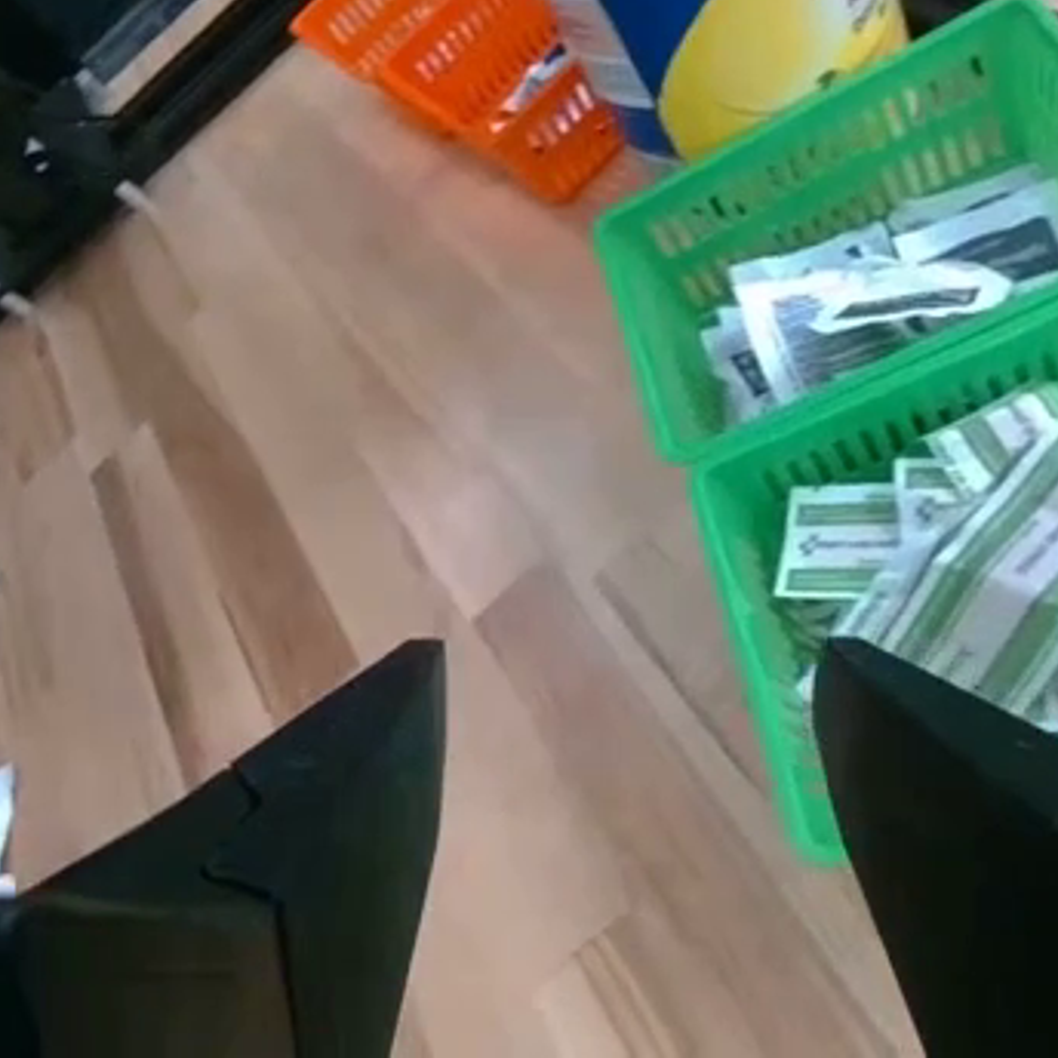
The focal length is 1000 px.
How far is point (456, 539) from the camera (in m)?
0.38
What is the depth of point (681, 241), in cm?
35.1
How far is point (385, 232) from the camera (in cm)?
50.6
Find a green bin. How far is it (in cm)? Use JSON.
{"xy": [994, 99], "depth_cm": 32.3}
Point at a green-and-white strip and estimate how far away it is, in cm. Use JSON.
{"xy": [844, 521], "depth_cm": 26.5}
